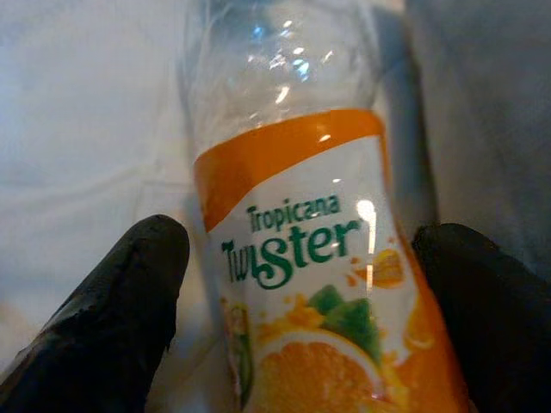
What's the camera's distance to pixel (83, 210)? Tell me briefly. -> The estimated depth of pixel (83, 210) from the camera is 10.5 cm.
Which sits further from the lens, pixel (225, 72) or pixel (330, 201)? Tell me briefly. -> Of pixel (330, 201) and pixel (225, 72), the one with the larger depth is pixel (225, 72).
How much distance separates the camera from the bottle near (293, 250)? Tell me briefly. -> The camera is separated from the bottle near (293, 250) by 7.2 cm.
